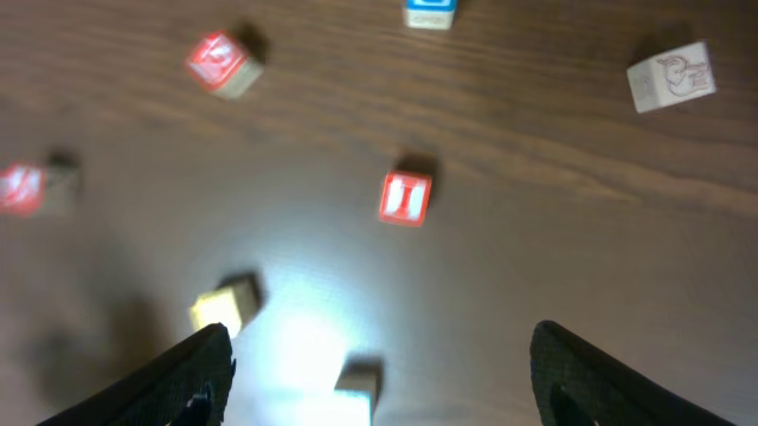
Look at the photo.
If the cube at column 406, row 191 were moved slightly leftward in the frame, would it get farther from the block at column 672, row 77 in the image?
yes
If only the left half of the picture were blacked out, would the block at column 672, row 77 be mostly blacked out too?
no
